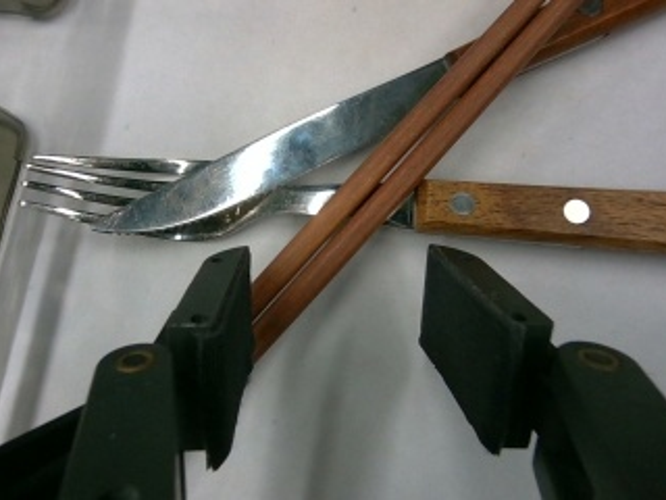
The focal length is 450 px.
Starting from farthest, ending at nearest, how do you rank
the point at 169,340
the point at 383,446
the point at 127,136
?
the point at 127,136 > the point at 383,446 > the point at 169,340

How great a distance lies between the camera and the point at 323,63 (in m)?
0.135

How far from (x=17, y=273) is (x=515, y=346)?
0.137m

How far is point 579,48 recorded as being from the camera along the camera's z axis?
130 mm

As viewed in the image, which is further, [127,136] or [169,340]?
[127,136]

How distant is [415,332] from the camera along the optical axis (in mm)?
120

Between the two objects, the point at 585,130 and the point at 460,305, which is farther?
the point at 585,130

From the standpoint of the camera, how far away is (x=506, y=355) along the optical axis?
0.233 ft

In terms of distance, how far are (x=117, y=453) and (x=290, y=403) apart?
2.93 inches

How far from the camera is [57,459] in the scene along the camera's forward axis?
59 millimetres

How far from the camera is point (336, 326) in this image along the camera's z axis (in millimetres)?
122

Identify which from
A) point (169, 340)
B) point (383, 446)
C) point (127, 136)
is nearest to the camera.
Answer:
point (169, 340)

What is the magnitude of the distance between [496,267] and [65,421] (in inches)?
4.05

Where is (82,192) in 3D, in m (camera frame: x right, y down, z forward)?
(-0.076, -0.017, 0.131)

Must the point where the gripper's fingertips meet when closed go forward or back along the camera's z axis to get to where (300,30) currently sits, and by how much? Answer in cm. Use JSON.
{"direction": "forward", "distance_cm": 2.3}

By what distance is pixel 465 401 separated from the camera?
84 mm

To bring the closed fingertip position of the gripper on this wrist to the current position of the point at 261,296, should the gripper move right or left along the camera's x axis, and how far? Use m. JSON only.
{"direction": "left", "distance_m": 0.018}

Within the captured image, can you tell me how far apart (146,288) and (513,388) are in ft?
0.328

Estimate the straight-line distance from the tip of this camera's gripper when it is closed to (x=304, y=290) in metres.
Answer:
0.016

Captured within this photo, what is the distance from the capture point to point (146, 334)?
125 mm

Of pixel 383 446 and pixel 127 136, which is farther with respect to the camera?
pixel 127 136

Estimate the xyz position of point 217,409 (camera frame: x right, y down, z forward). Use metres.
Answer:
(-0.018, 0.025, 0.069)

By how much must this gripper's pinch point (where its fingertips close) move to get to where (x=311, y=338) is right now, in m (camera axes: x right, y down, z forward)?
(-0.008, 0.016, 0.008)

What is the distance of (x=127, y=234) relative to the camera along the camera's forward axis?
4.85 inches

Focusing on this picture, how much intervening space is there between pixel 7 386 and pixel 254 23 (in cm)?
13.2

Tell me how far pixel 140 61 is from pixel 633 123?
0.145 m

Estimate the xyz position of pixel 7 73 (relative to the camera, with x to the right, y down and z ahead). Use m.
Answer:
(-0.109, -0.059, 0.143)
